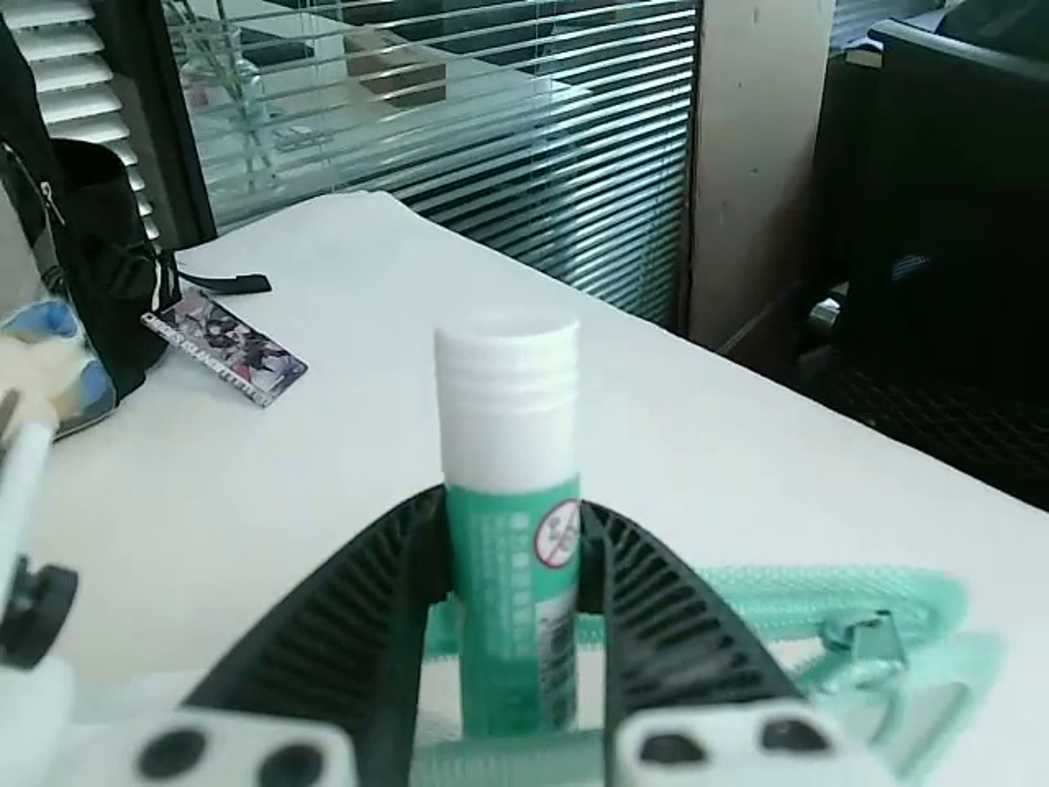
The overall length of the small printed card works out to 101 mm.
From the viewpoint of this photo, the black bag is 438 mm away.
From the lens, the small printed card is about 514 mm away.
